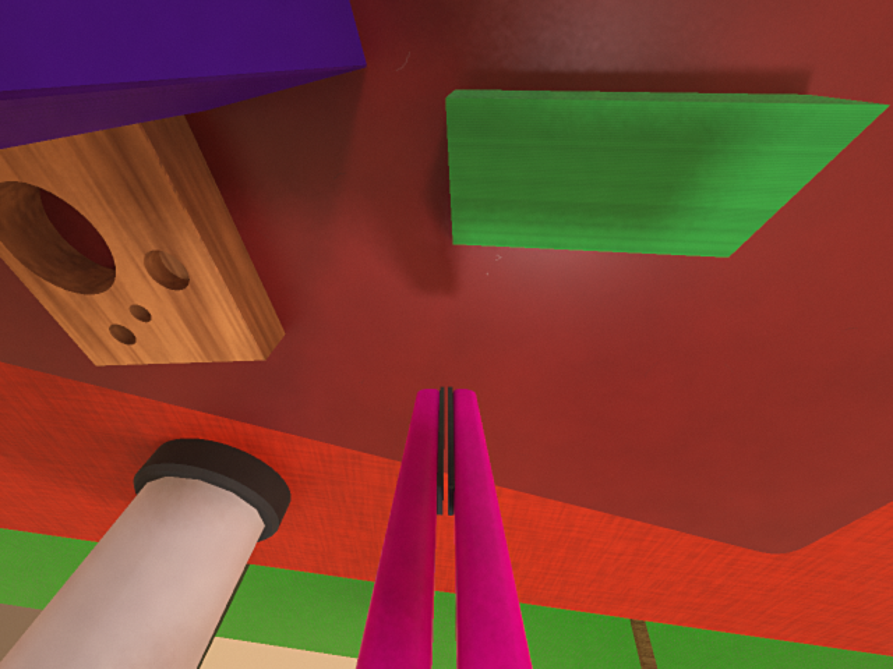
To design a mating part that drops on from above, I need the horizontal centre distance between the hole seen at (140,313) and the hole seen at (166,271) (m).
0.028
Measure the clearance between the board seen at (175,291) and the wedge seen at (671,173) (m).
0.079
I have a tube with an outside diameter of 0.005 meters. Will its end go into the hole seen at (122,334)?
yes
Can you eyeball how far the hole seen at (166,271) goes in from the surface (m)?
0.008
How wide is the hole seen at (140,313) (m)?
0.008
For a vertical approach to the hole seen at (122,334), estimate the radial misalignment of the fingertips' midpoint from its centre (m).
0.136
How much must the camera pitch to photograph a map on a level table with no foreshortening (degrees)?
37
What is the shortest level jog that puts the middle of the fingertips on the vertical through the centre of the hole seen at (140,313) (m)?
0.122
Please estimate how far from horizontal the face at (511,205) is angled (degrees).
29
